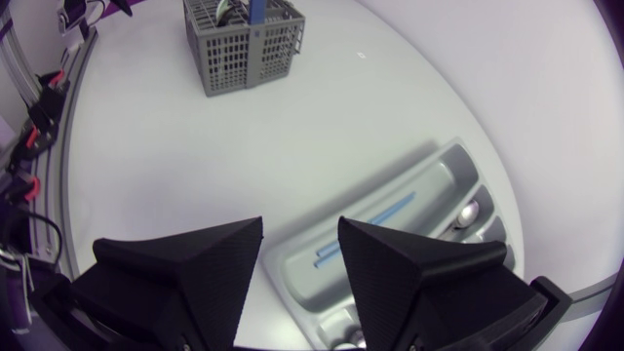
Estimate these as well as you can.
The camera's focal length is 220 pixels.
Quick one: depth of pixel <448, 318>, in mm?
Depth: 33 millimetres.
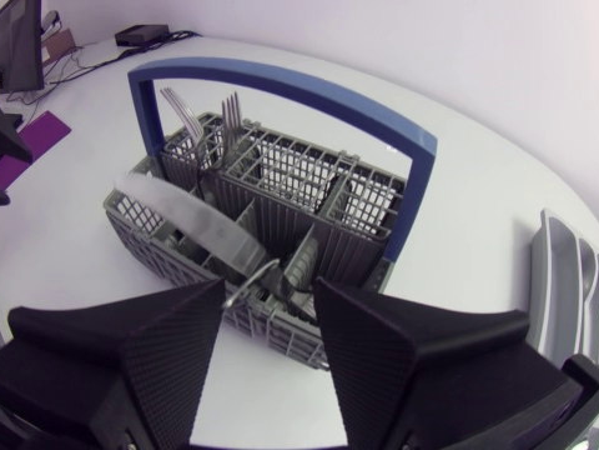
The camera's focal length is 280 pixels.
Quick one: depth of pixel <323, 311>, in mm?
Depth: 113 millimetres.
